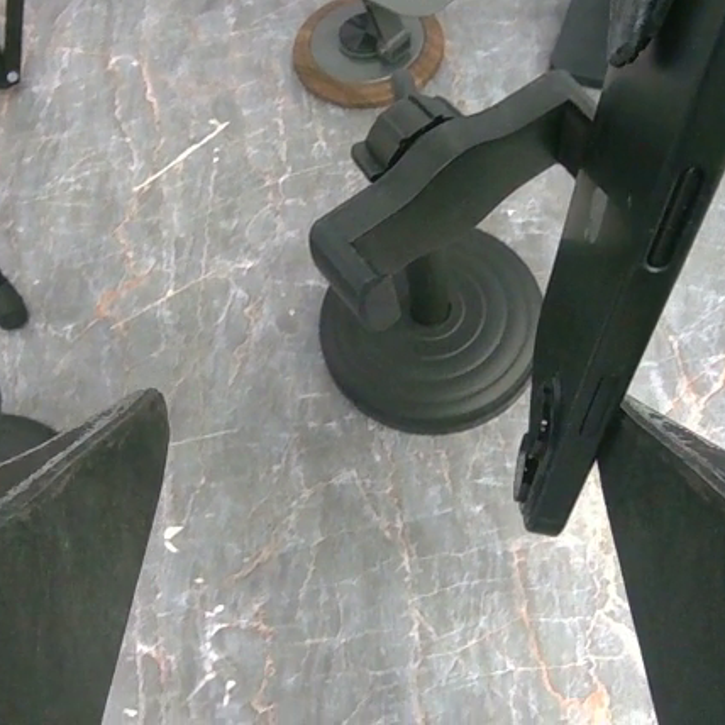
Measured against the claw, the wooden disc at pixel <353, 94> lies left.
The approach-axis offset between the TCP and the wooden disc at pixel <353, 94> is 30 centimeters.
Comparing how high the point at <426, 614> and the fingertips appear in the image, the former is lower.
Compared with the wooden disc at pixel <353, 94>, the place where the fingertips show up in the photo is lower.
